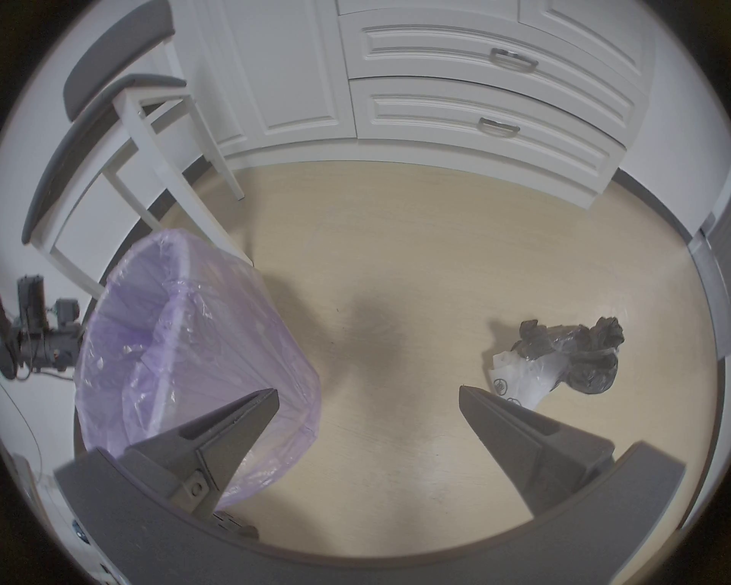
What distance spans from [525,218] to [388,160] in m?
0.451

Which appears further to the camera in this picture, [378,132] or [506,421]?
[378,132]

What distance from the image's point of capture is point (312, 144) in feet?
1.906

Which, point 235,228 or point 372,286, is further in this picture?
point 235,228

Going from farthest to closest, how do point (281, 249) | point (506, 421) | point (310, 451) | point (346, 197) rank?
point (346, 197), point (281, 249), point (310, 451), point (506, 421)

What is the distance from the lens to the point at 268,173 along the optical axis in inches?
25.68

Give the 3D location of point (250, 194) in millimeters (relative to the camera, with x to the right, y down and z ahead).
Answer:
(-404, -344, 590)

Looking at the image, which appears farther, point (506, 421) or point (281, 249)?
point (281, 249)

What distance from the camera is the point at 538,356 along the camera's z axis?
0.188 metres

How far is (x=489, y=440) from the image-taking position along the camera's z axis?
0.063 m

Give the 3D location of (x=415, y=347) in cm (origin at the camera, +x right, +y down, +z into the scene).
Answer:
(7.7, 8.5, 29.8)

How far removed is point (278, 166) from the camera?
2.194 feet

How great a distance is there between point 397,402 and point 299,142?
811mm

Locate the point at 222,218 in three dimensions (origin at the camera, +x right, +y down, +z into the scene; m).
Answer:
(-0.482, -0.249, 0.549)

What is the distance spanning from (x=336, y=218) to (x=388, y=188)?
17.4 cm

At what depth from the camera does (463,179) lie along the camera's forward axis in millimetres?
499

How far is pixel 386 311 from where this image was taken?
0.333 m

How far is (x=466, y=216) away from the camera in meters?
0.422

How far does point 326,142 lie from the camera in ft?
1.844

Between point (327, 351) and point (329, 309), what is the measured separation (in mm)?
75

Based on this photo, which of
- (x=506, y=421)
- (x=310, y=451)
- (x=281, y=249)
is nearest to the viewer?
(x=506, y=421)

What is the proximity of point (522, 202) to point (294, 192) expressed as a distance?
0.671 m

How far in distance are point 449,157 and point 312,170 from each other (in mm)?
452
